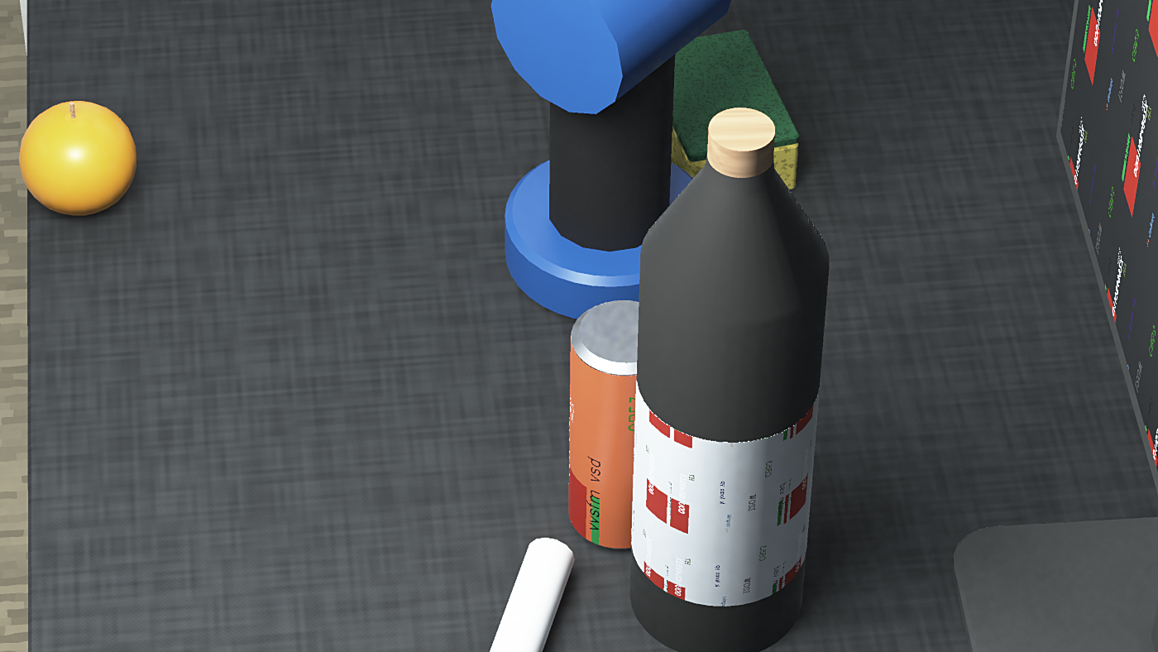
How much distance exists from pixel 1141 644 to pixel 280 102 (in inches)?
24.61

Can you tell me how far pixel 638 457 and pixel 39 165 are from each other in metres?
0.442

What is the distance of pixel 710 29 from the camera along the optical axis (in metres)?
2.129

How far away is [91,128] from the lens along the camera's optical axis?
196.5cm

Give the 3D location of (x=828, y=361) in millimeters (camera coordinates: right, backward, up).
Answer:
(136, -1922, -19)

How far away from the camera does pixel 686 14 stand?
1.833 meters

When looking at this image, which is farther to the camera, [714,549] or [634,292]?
[634,292]

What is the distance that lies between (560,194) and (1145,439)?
0.374m

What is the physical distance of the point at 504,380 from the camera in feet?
6.261

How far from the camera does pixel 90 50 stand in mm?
2108

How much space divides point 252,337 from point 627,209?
21.7 cm

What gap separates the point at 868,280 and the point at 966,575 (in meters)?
0.234

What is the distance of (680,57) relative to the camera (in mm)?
2044

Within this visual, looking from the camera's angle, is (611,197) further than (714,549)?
Yes

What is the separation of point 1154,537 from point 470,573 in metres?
0.353

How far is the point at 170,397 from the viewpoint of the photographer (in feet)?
6.220

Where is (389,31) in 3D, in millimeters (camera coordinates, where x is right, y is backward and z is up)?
(-114, -2124, 178)

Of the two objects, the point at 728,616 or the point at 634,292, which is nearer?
the point at 728,616

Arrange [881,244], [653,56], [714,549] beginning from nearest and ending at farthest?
[714,549], [653,56], [881,244]

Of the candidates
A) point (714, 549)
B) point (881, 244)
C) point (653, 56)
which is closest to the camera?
point (714, 549)

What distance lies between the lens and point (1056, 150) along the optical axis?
205.1 centimetres

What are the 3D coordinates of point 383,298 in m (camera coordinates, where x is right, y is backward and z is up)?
(-0.108, -1.954, 0.015)

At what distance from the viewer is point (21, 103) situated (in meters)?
3.243
